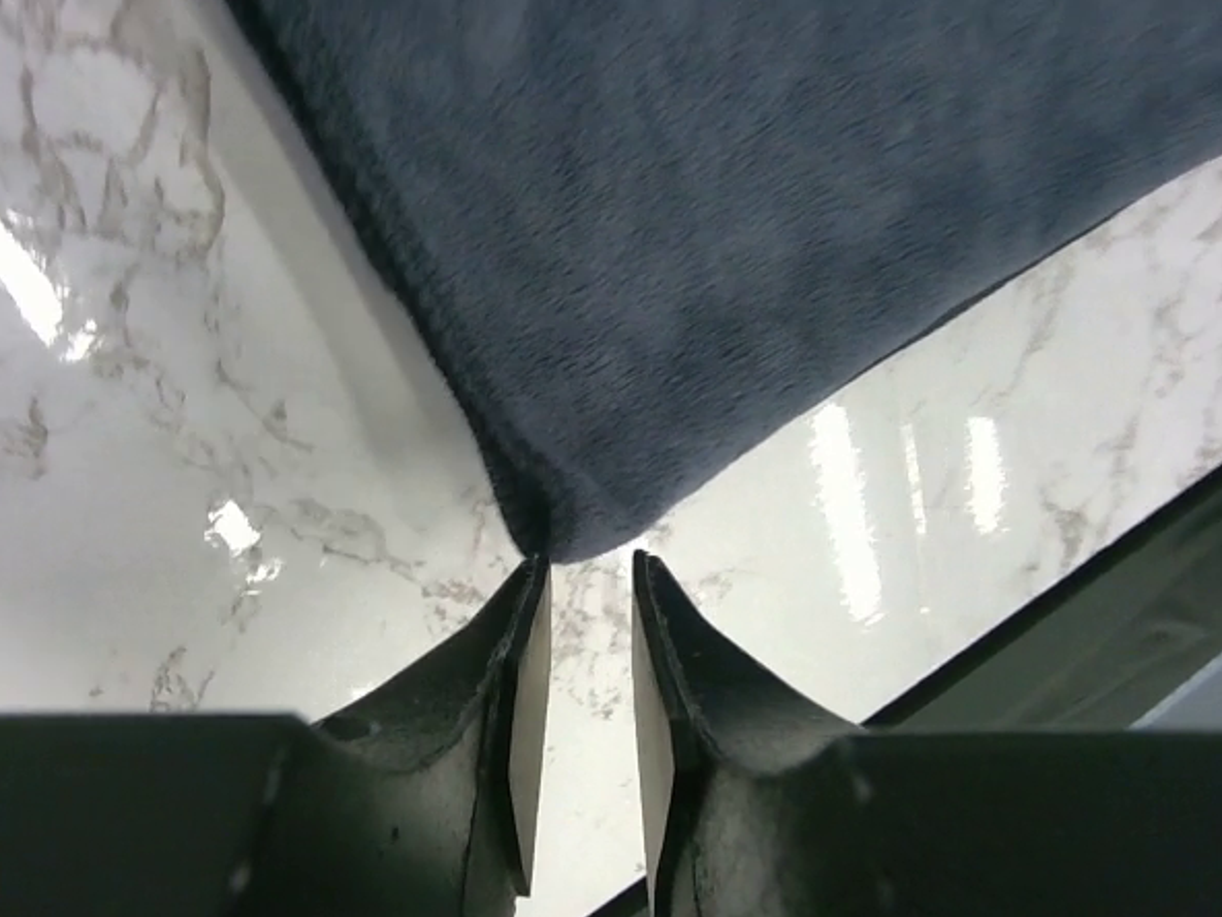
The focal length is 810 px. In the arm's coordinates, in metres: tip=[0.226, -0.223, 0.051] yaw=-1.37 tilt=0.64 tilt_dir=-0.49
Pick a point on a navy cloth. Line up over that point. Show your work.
Navy cloth: at (655, 205)
Where the gripper would land: (544, 530)
Gap right in the image ≈ 0.027 m
Gap up in the image ≈ 0.062 m
Image right, in the arm's axes = (cos(yaw), sin(yaw)) = (cos(-1.37), sin(-1.37)) = (0.199, -0.980)
Image up, in the arm's axes = (-sin(yaw), cos(yaw)) = (0.980, 0.199)
Move = gap right × image right + gap up × image up = 0.027 × (0.199, -0.980) + 0.062 × (0.980, 0.199) = (0.066, -0.014) m
Goal = tip + move = (0.226, -0.223) + (0.066, -0.014) = (0.292, -0.237) m
Distance to move = √(0.066² + (-0.014)²) = 0.067 m
Lined up already (within 0.02 m)? 0.067 ≥ 0.02, so no
